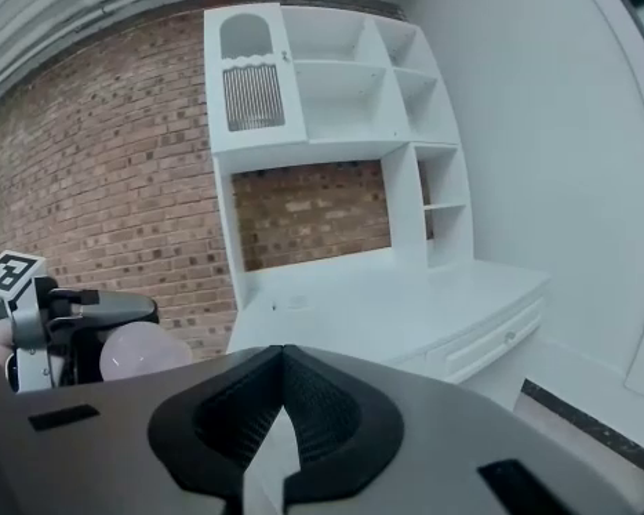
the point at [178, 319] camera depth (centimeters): 85
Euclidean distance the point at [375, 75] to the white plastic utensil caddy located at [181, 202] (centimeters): Can't see any white plastic utensil caddy
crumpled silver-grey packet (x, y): No crumpled silver-grey packet in view
